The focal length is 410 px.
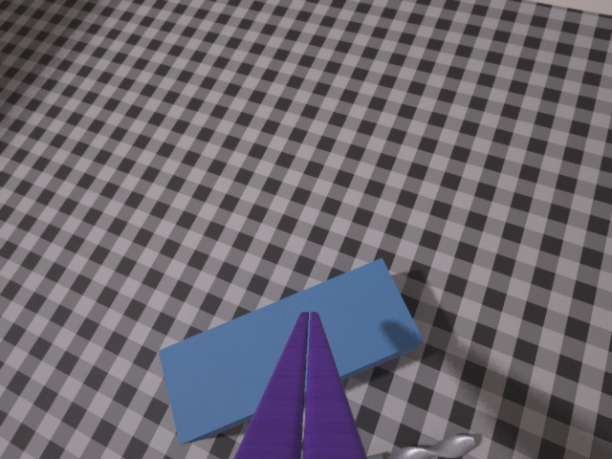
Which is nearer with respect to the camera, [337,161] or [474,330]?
[474,330]

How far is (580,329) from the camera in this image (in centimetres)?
20.1

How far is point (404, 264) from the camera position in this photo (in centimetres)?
22.3

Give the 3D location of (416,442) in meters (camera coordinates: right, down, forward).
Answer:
(0.051, 0.098, 0.190)

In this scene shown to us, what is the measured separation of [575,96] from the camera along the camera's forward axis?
252 mm

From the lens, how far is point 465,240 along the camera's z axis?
22.5 cm

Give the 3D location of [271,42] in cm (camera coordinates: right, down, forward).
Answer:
(-2.5, -13.6, 29.9)

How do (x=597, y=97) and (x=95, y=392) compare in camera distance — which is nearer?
(x=95, y=392)

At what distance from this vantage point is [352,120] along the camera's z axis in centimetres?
26.4

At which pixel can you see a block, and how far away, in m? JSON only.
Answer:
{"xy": [253, 343], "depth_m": 0.184}

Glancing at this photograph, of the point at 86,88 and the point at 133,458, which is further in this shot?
the point at 86,88

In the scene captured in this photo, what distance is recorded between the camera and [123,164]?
0.27m

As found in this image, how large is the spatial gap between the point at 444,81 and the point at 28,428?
0.31m

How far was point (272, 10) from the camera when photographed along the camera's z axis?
1.021 ft

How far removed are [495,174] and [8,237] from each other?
0.986 feet

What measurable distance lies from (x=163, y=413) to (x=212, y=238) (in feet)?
0.31

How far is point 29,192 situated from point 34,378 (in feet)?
0.40

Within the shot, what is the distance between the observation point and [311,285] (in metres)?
0.23
